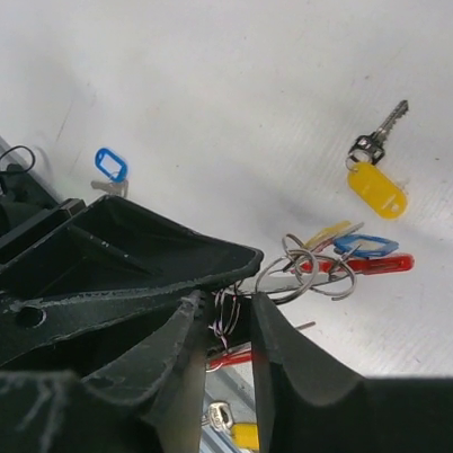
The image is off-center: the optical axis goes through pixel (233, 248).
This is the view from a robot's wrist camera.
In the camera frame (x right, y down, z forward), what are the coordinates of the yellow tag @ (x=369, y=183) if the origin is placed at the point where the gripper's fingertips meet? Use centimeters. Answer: (9.7, -6.4, 16.0)
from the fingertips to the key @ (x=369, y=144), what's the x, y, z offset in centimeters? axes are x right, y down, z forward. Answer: (9.7, -9.1, 16.1)
